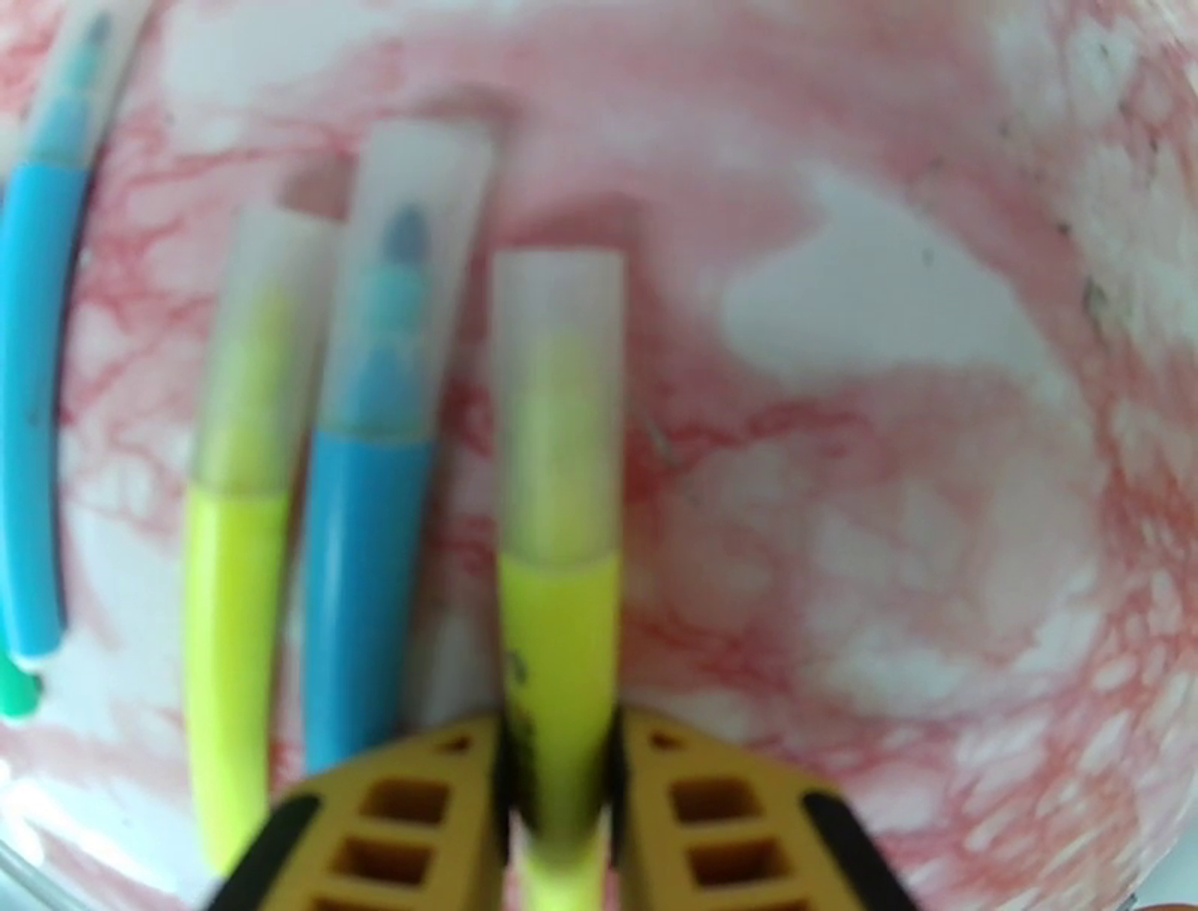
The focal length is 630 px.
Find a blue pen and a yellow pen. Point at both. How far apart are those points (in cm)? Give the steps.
Blue pen: pixel (421, 173), depth ≈ 7.0 cm
Yellow pen: pixel (554, 298), depth ≈ 6.5 cm
Difference in the image plane ≈ 2.4 cm
Depth difference = 7.0 − 6.5 = 0.5 cm
Total distance = √(difference in the image plane² + depth difference²) = √(2.4² + 0.5²) = 2.5 cm
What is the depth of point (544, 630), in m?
0.072
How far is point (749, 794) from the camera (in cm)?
6.1
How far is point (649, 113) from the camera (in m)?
0.071
